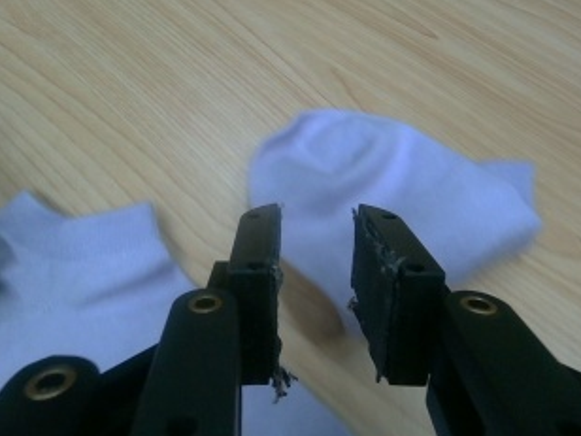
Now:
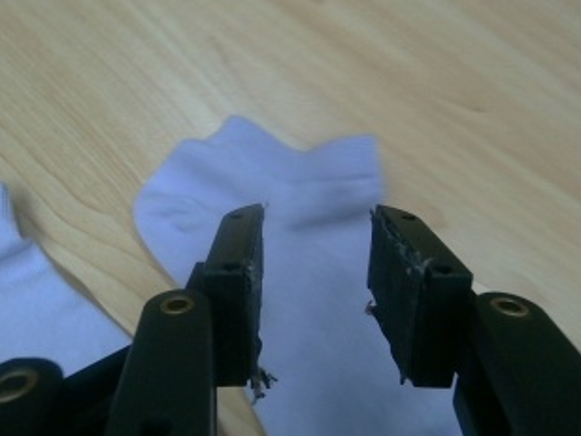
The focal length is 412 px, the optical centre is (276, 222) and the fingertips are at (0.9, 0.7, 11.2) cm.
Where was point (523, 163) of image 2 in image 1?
out of view
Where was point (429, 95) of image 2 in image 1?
[554, 125]
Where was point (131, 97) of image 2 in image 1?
[260, 123]
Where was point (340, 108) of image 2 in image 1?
[466, 137]
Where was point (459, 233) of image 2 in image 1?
out of view
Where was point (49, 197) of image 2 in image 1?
[189, 217]
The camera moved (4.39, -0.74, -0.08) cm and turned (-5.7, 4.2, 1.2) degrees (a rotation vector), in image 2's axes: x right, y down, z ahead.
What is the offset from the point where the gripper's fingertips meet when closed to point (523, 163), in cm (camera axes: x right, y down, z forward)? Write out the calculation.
Same point in image 1: out of view, so can't triangulate
Depth ~ 19.0 cm
Right of the camera = (x - centre x) * depth / focal length = (523 - 276) * 19.0 / 412 = 11.4 cm
Down from the camera = (y - centre y) * depth / focal length = (163 - 222) * 19.0 / 412 = -2.7 cm
Offset = (right, down, depth) - fingertips = (11.4, -2.7, 19.0) - (0.9, 0.7, 11.2) = (10.5, -3.4, 7.8) cm
Is that point where the fingertips would close? no
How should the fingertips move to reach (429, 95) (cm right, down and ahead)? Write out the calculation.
Same point in image 1: (554, 125)
Lens distortion: small
With the camera's turn undone = (554, 125) rotated by (5.7, -4.2, -1.2) degrees = (517, 81)
Parallax in x = 517 - 429 = 88 px
Pixels from centre = 517 - 276 = 241 px
Depth = (focal length * move right - pixels from centre * move ahead) / parallax = (412 * 4.39 - 241 * (-0.08)) / 88 = (1808.68 - (-19.28)) / 88 = 1827.96 / 88 = 20.8 cm
Right of the camera = (x - centre x) * depth / focal length = (429 - 276) * 20.8 / 412 = 7.7 cm
Down from the camera = (y - centre y) * depth / focal length = (95 - 222) * 20.8 / 412 = -6.4 cm
Offset = (right, down, depth) - fingertips = (7.7, -6.4, 20.8) - (0.9, 0.7, 11.2) = (6.8, -7.1, 9.6) cm
Is that point where the fingertips would close? no
